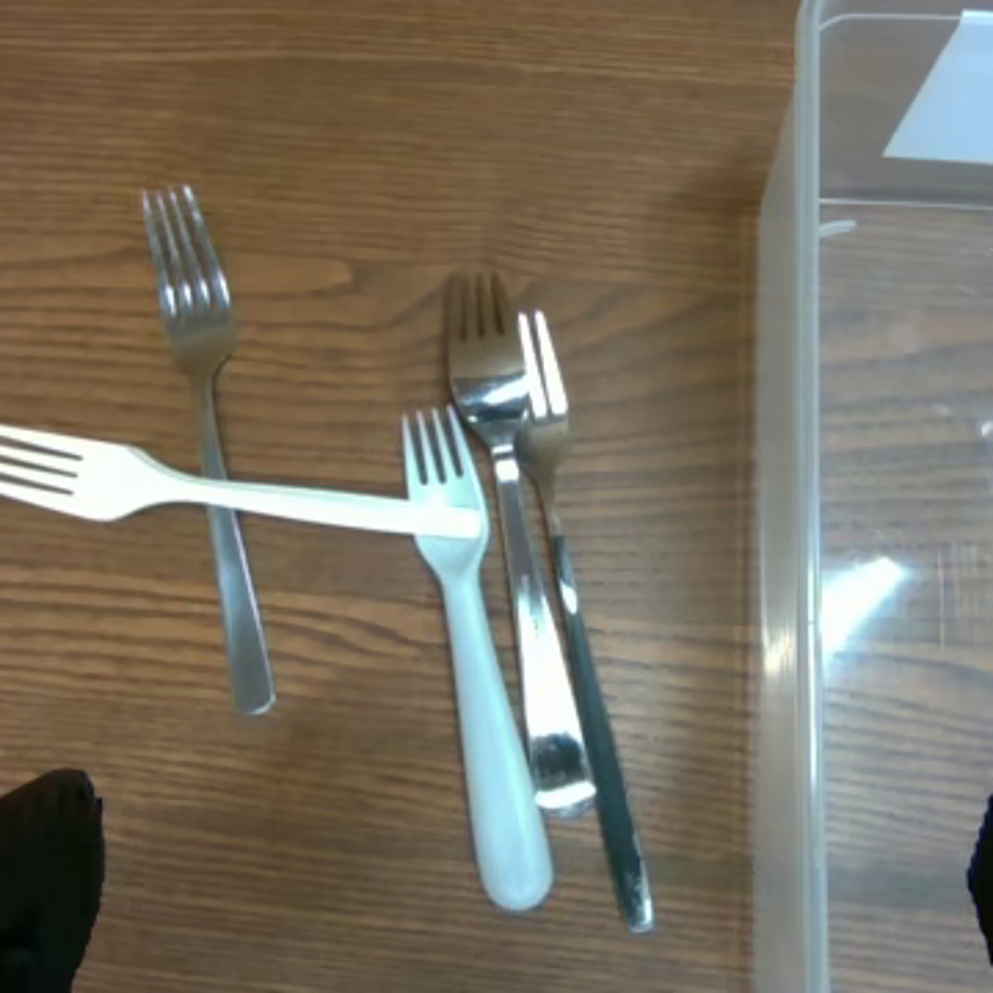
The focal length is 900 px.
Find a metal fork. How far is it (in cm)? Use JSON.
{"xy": [489, 376], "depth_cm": 30.8}
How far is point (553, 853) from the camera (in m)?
0.281
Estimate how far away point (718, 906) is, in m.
0.277
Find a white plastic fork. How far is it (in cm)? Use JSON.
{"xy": [84, 478], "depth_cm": 30.5}
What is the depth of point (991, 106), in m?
0.284
